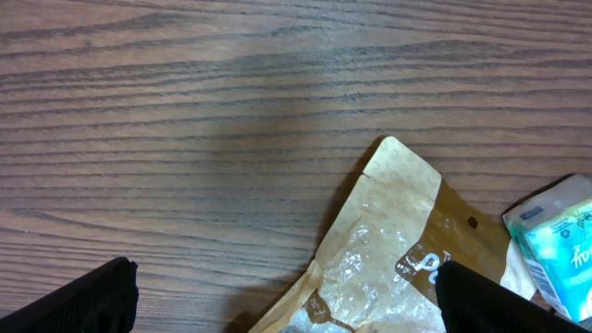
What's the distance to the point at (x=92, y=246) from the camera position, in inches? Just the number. 7.5
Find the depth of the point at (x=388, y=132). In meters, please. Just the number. 0.176
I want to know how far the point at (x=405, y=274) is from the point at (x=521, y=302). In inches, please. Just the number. 4.0
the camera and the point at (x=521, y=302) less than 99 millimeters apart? yes
